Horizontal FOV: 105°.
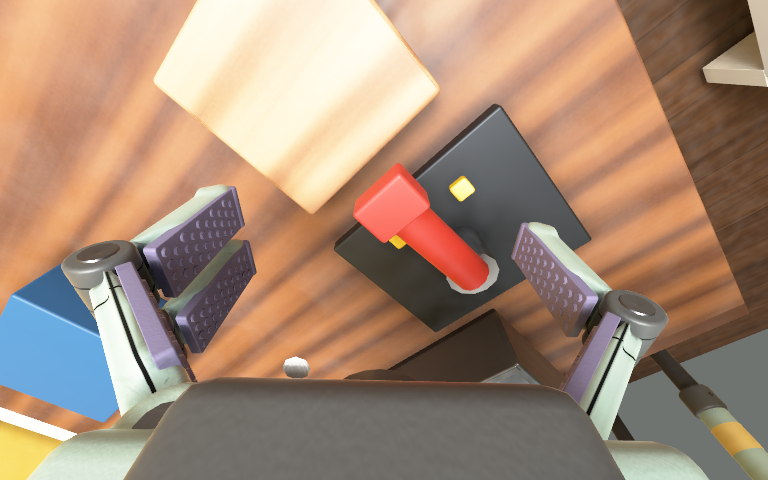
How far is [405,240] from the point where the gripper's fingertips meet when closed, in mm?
21

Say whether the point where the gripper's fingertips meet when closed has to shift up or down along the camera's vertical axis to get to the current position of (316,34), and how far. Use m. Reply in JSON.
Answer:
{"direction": "up", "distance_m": 0.089}

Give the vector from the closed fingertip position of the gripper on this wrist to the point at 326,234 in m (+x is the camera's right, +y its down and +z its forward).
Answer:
(-0.042, -0.002, 0.086)

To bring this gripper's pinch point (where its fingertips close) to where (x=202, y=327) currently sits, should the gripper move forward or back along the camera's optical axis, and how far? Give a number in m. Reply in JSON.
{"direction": "back", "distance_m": 0.030}

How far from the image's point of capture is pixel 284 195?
0.665 feet

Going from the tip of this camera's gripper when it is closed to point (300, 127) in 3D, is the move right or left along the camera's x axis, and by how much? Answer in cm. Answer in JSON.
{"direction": "left", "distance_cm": 4.2}

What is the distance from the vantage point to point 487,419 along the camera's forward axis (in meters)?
0.020

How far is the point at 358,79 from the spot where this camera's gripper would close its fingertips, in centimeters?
7.5

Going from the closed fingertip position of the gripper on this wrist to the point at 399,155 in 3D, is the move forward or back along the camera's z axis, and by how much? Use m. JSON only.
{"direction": "forward", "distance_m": 0.055}

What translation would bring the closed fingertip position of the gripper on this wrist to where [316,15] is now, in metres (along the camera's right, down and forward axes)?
(-0.028, -0.095, -0.006)

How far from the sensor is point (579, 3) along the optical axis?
0.484 ft

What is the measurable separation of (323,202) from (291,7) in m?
0.091

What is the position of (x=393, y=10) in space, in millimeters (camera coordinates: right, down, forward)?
(5, -117, 149)

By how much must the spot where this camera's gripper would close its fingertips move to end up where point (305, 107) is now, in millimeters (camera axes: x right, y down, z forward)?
(-38, -64, 13)

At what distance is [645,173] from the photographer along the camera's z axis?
0.193 metres

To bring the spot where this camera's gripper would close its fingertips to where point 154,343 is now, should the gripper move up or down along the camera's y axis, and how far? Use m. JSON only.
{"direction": "down", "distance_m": 0.021}

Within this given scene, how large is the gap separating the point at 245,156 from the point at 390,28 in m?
0.096

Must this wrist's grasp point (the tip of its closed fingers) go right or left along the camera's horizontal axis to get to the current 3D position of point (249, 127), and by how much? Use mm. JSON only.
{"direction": "left", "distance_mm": 68}

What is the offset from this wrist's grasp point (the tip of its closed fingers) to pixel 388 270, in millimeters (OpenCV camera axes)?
(4, 25, 88)

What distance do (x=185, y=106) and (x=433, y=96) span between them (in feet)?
0.402
